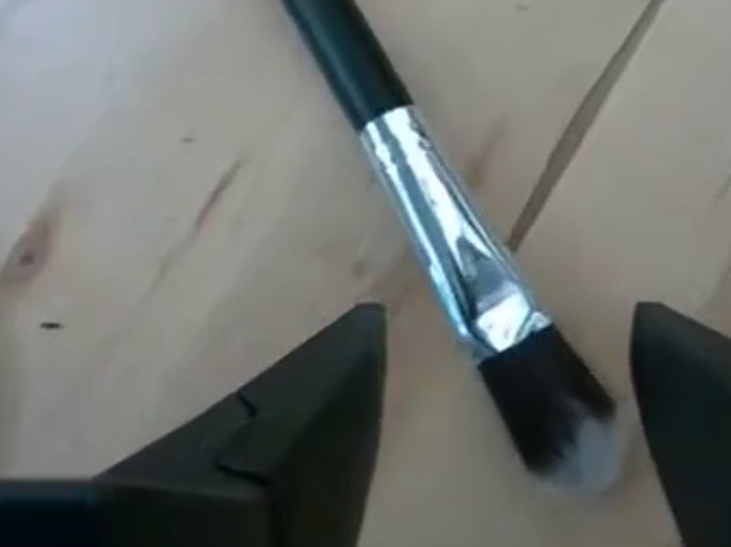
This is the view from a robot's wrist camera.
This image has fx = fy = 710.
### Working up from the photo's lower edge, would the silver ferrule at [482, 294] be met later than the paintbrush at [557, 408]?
yes

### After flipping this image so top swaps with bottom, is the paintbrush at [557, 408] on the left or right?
right

